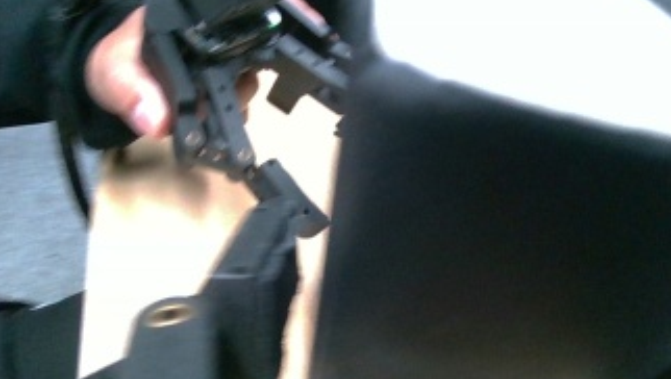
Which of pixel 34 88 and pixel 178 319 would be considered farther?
pixel 34 88

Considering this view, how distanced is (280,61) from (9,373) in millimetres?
233

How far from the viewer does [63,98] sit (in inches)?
10.91

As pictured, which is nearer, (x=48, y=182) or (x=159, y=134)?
(x=159, y=134)

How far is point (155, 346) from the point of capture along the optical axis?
64 mm

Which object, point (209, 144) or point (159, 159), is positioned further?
point (159, 159)

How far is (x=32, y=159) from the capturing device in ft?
4.087

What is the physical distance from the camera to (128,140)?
0.302 metres

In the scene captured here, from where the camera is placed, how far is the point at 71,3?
0.254m

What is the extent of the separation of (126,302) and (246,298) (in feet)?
0.668

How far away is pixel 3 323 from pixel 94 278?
100 millimetres

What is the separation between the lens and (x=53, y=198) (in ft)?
3.769

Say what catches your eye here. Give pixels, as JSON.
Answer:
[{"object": "dark cover", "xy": [538, 259]}]

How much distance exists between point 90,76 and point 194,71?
0.092 m

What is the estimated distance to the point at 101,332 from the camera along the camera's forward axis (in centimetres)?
23.2

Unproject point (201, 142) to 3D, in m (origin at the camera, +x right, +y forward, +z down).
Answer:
(-0.061, 0.211, -0.021)

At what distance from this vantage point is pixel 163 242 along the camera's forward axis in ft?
0.918

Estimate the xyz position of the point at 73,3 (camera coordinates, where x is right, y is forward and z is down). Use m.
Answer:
(-0.141, 0.254, -0.101)
